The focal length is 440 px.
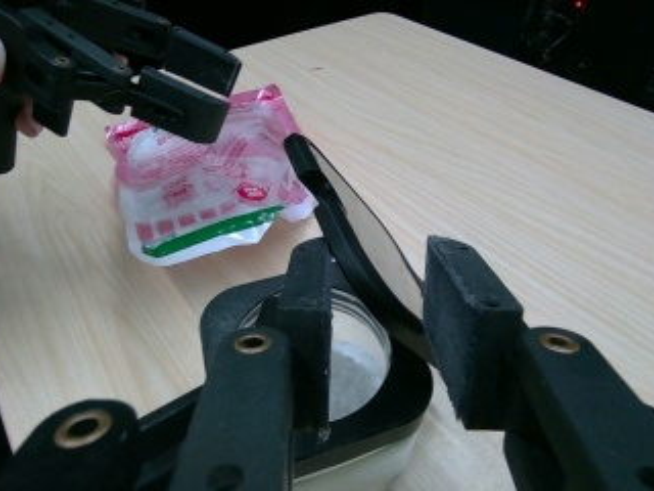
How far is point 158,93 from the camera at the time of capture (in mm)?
196

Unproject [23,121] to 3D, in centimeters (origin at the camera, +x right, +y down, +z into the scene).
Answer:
(-15.9, -6.5, 23.6)

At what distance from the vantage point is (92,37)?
0.231 metres

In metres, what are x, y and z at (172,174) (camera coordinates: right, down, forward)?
(-0.111, -0.051, 0.324)

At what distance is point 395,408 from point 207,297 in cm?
16.9

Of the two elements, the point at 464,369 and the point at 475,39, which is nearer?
the point at 464,369

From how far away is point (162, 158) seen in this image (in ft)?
1.117

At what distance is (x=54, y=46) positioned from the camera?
18.3 centimetres

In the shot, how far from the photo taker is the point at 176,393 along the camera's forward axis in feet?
0.768

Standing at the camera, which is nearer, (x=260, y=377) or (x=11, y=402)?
(x=260, y=377)

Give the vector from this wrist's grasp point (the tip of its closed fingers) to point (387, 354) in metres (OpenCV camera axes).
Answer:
(0.009, 0.031, 0.046)

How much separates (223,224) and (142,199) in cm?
8.2

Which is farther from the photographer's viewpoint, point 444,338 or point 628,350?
point 628,350

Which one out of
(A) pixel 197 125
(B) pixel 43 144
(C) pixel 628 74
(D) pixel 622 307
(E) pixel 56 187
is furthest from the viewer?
(C) pixel 628 74

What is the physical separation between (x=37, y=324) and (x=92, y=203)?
0.365 feet

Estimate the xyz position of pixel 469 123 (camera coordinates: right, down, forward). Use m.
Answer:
(0.139, -0.119, 0.431)

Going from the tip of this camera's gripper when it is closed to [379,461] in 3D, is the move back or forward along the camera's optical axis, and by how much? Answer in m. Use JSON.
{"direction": "forward", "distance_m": 0.045}

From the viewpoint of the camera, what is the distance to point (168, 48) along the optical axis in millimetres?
241

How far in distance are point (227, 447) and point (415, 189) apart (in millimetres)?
324

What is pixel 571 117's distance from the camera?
0.443 meters

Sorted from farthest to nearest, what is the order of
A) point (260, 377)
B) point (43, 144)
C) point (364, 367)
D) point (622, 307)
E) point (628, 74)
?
point (628, 74), point (43, 144), point (622, 307), point (364, 367), point (260, 377)

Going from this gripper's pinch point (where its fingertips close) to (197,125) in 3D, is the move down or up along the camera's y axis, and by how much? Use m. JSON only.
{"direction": "up", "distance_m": 0.064}

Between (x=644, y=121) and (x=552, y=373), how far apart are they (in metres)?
0.497

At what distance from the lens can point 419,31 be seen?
607 millimetres

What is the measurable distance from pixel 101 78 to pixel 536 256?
27.8cm

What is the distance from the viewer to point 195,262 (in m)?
0.300

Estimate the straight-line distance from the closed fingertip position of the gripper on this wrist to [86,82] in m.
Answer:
0.151
